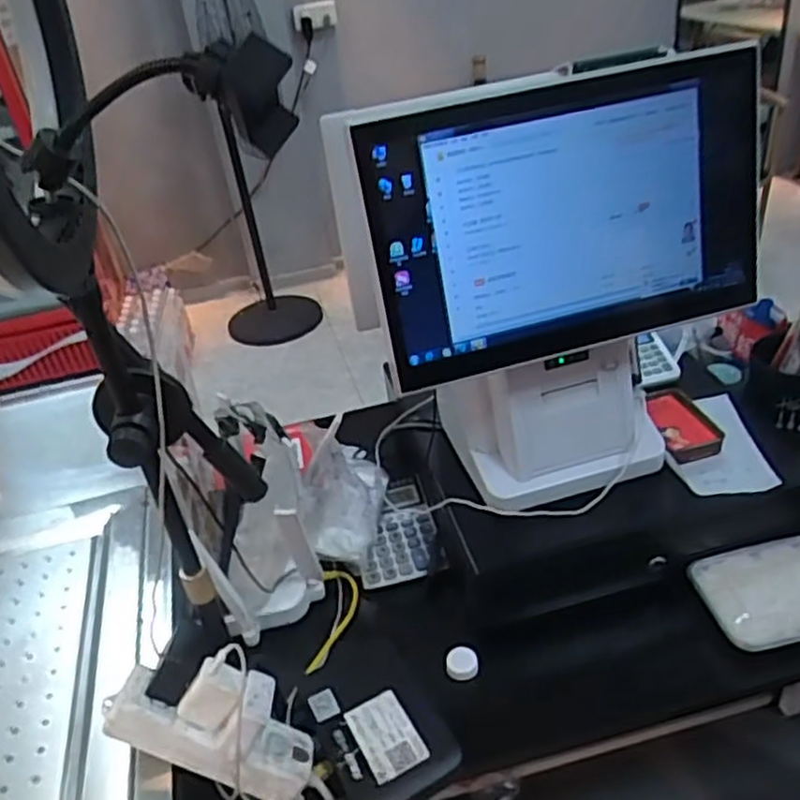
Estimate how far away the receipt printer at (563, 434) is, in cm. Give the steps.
Edge pixels: (457, 456), (645, 405)
Actual size ≈ 21.5 cm
Size in pixels = √((645 − 457)² + (456 − 405)²) = 195 px
Focal length ≈ 730 px
Depth = focal length × actual size ÷ size in pixels = 730 × 21.5 ÷ 195 = 80.5 cm
